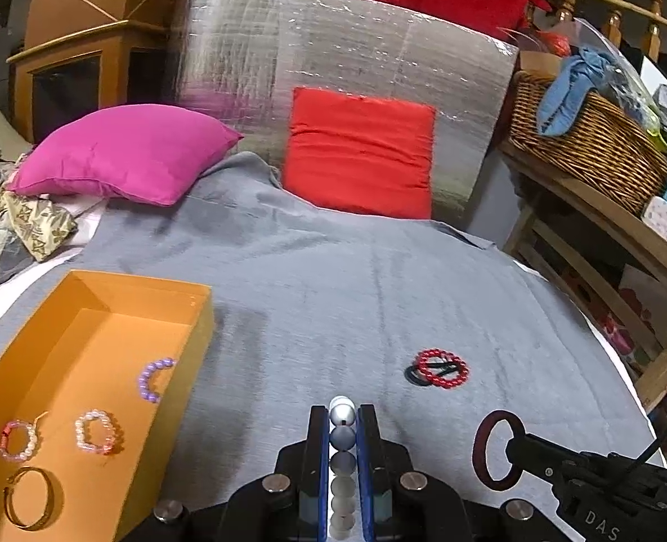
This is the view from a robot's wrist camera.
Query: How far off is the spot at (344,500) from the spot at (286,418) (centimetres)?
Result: I get 21.6 centimetres.
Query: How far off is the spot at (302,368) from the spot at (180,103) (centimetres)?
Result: I get 95.5 centimetres.
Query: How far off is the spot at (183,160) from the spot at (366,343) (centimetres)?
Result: I get 41.7 centimetres.
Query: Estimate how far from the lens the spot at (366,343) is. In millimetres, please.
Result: 407 millimetres.
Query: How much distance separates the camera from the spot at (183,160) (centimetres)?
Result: I'd estimate 52.2 centimetres.
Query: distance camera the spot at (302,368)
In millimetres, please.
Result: About 358 millimetres.
